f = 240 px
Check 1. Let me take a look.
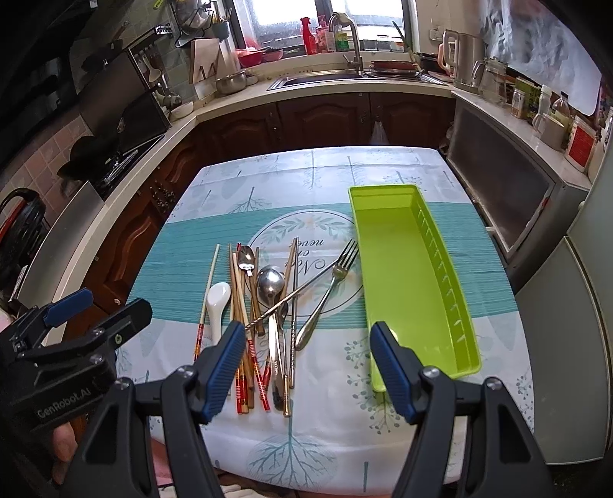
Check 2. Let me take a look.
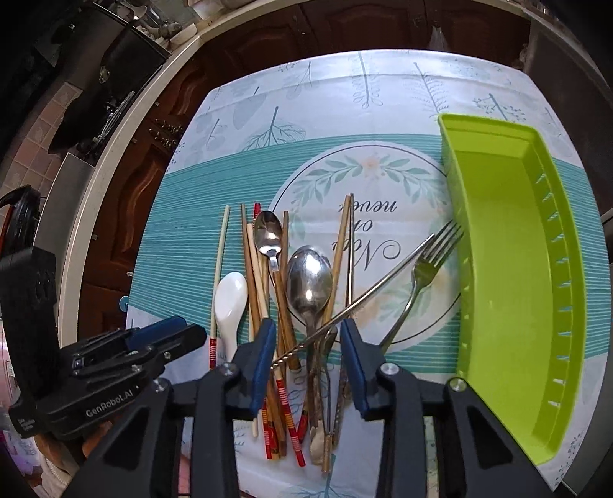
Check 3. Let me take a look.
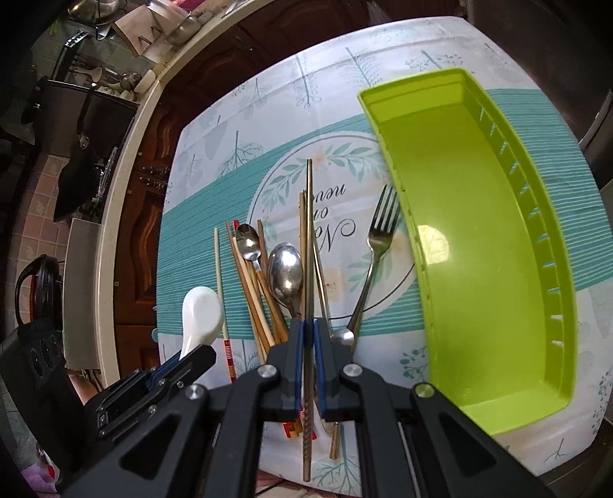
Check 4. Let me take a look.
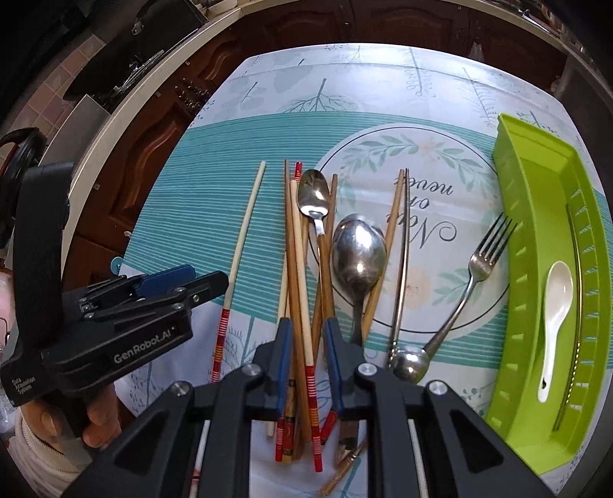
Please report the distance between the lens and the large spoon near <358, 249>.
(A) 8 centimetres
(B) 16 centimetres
B
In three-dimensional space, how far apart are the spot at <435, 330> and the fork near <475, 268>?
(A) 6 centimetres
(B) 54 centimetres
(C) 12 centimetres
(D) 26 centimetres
A
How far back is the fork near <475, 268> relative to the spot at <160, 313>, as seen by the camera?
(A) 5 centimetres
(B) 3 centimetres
A
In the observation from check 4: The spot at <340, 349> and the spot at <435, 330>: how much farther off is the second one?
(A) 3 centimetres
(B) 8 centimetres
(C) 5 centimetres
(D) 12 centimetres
C
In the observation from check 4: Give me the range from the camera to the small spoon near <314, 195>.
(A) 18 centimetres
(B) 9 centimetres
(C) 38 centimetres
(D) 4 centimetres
A
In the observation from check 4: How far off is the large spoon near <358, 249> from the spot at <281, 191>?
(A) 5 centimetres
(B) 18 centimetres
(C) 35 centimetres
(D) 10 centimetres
D
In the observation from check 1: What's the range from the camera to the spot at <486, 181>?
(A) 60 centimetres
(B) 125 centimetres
A
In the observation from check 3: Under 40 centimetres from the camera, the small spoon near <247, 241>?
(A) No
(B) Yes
B
